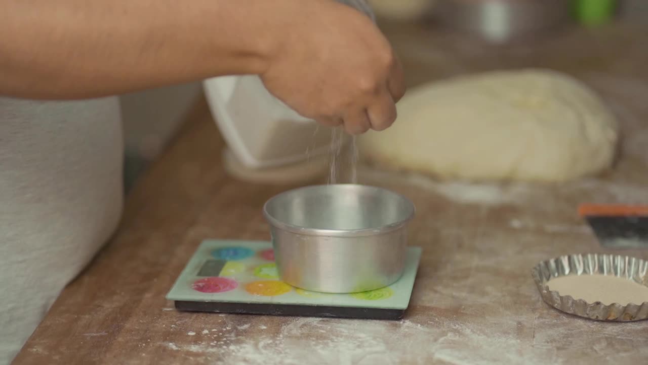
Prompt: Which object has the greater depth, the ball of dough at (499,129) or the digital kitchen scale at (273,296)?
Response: the ball of dough

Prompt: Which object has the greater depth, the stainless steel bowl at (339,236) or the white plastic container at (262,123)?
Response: the white plastic container

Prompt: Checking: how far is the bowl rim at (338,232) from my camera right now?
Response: 96.9 centimeters from the camera.

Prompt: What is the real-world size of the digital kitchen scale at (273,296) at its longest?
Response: 19.1 centimeters.

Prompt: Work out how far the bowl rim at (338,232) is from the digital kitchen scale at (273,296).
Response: The distance is about 8.4 centimeters.

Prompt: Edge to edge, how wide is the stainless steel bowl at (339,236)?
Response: The stainless steel bowl at (339,236): about 11.1 centimeters.

